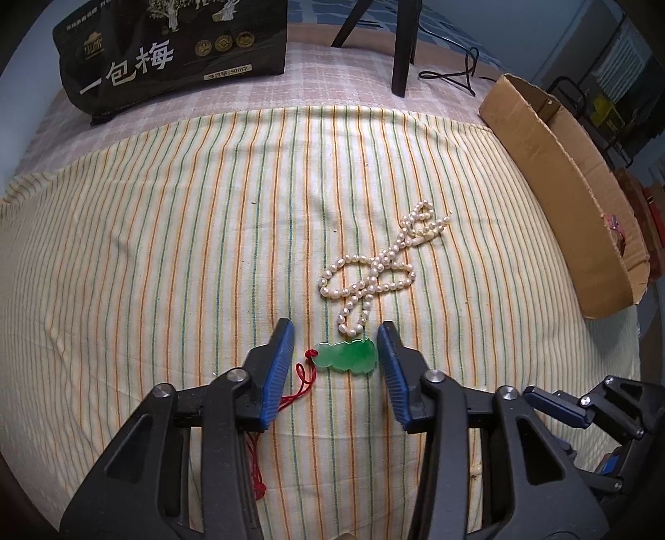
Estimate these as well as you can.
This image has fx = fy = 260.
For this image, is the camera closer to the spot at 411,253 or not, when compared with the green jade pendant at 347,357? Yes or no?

No.

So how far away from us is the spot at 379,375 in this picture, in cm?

11.7 centimetres.

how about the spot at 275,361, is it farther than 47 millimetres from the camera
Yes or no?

Yes.

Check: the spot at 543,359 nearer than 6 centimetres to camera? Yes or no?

No.

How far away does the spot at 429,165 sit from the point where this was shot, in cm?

17.0 centimetres.

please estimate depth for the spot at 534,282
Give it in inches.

5.9 inches.

